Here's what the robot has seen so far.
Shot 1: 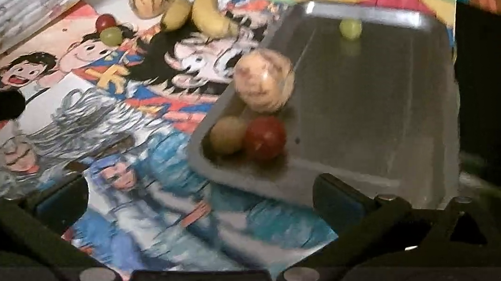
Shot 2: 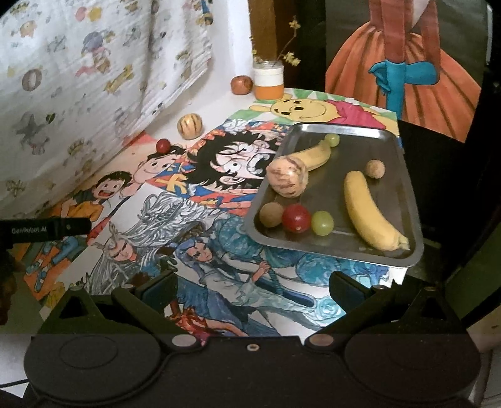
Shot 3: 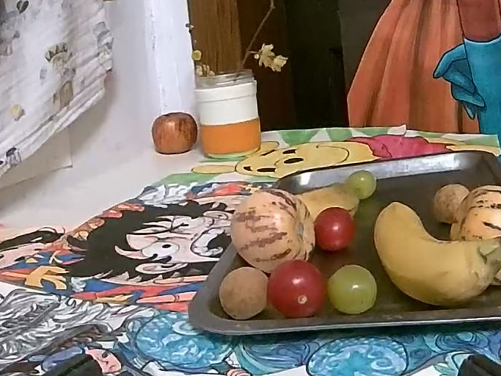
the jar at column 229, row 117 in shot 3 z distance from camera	69.5 centimeters
